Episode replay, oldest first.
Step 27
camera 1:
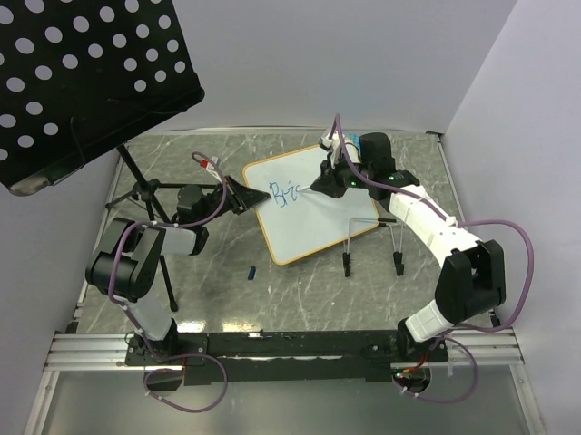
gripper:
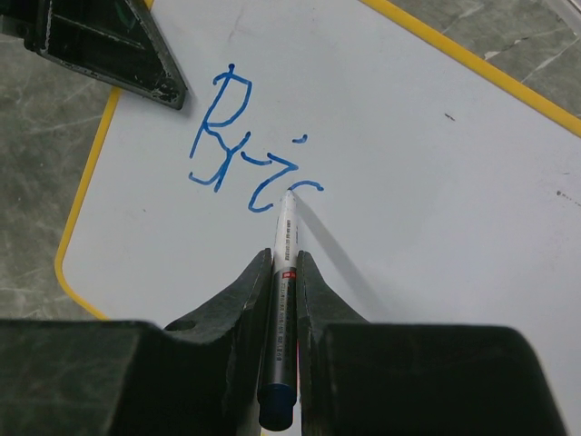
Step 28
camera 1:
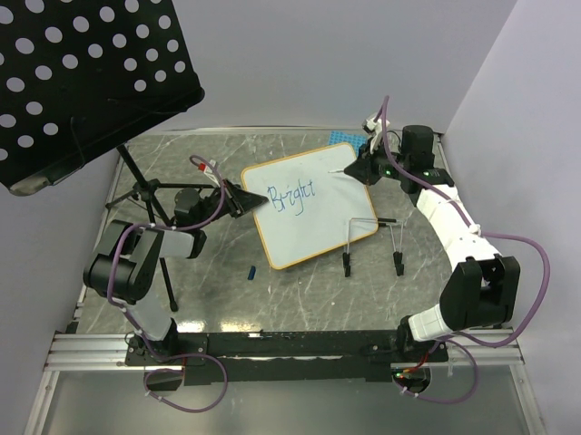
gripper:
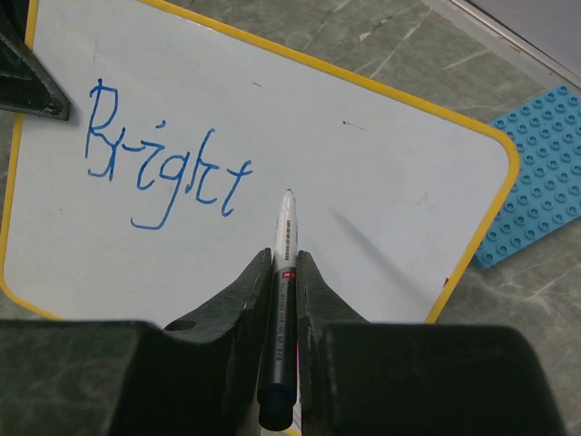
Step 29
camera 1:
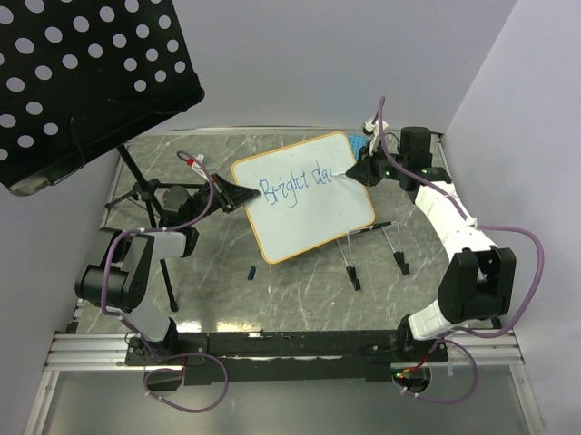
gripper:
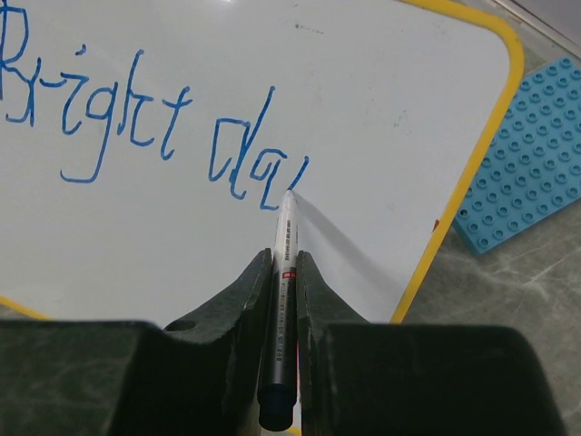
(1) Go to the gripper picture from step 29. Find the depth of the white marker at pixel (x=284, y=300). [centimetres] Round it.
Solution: roughly 12 centimetres
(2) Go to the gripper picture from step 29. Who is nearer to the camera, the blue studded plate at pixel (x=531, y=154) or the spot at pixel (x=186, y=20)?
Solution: the spot at pixel (x=186, y=20)
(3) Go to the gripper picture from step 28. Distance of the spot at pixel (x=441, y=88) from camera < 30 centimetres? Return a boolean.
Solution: false
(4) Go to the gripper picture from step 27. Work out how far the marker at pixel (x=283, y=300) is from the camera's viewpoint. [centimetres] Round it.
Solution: roughly 12 centimetres
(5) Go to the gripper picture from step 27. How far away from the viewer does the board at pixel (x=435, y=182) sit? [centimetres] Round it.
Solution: roughly 18 centimetres
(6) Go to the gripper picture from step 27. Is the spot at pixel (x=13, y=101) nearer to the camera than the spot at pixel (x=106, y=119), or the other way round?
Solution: the spot at pixel (x=106, y=119)
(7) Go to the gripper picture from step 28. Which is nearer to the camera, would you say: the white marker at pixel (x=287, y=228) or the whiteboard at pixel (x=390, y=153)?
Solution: the white marker
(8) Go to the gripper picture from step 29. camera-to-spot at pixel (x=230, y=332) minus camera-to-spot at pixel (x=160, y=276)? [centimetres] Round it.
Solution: roughly -16 centimetres
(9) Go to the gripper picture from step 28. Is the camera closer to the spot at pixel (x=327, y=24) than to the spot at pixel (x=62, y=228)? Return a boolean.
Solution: false
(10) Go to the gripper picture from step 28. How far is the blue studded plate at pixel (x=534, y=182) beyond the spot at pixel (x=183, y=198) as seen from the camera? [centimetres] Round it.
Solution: roughly 10 centimetres
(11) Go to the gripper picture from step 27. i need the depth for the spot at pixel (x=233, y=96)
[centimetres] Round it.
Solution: roughly 20 centimetres
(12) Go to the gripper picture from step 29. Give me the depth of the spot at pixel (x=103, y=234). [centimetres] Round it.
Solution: roughly 24 centimetres
